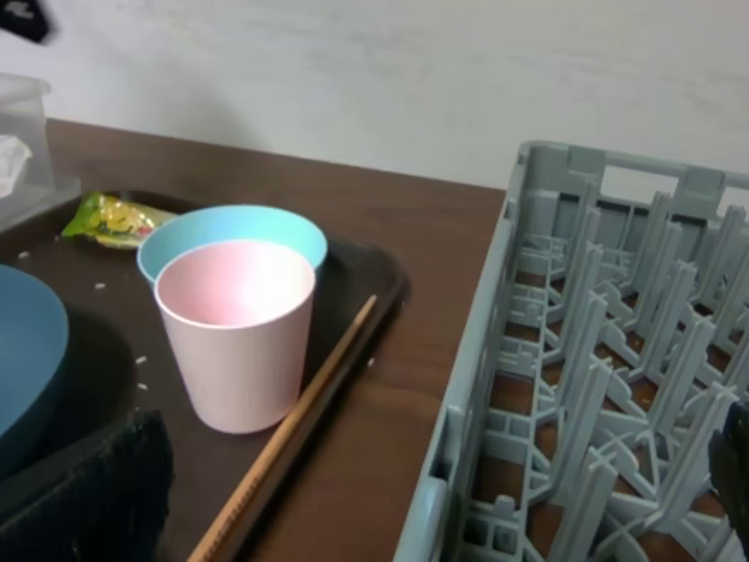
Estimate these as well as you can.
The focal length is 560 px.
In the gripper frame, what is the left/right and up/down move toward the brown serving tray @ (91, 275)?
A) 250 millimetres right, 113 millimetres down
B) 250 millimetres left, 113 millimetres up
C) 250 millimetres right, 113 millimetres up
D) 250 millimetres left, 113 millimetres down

D)

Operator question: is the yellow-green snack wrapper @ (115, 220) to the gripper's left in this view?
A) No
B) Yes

B)

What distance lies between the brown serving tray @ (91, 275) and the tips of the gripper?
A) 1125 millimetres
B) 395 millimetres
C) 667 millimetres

B)

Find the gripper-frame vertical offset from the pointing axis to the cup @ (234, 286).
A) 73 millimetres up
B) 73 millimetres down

B)

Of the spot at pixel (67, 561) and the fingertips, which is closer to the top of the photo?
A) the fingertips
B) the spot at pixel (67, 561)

A)

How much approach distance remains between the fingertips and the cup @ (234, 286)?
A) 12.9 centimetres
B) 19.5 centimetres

B)

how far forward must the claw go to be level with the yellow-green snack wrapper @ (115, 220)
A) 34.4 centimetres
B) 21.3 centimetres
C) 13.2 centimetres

A)

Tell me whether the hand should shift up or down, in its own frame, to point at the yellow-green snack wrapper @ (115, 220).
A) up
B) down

B)

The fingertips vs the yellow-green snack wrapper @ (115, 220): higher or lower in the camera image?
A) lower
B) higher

A)

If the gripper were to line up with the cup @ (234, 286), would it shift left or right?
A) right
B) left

B)

